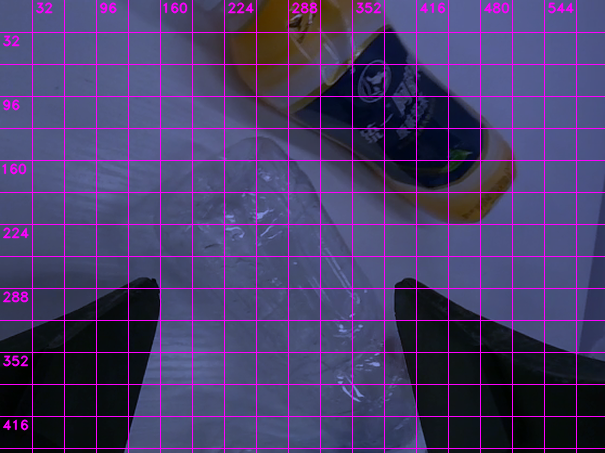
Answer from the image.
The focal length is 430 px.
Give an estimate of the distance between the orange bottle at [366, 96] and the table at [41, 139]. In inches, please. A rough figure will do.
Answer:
About 5 inches.
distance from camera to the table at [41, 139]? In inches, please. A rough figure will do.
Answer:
Estimated at 6 inches.
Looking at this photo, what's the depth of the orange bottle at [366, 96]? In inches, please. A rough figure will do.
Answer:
It's 7 inches away.
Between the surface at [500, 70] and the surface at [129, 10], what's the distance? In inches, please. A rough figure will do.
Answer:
Straight line: 12 inches.
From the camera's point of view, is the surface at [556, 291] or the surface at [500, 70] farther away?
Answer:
The surface at [556, 291].
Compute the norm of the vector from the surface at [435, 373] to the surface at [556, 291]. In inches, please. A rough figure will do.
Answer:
The distance is about 18 inches.
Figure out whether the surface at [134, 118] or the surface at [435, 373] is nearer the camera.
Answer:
The surface at [435, 373] is nearer the lens.
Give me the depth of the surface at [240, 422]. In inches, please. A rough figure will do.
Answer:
Estimated at 8 inches.
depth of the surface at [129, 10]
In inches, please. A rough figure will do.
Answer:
It's about 6 inches away.
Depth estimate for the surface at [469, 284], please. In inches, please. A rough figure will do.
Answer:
The surface at [469, 284] sits about 14 inches away.
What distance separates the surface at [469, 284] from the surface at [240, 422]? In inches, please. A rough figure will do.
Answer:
Roughly 9 inches in a straight line.
